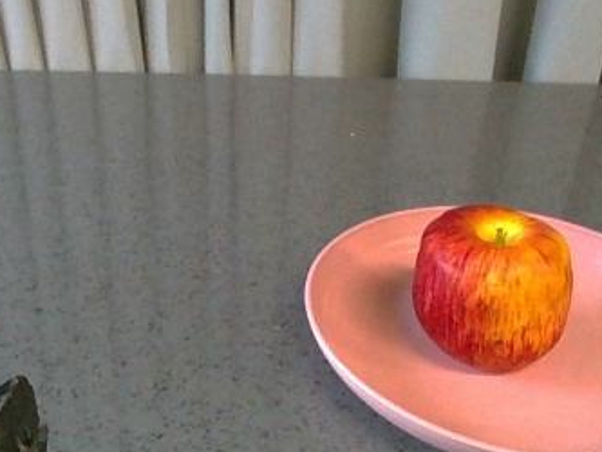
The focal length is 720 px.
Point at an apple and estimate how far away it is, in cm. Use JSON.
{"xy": [492, 288], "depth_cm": 29.7}
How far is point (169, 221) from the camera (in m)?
0.463
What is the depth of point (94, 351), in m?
0.348
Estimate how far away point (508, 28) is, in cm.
72.4
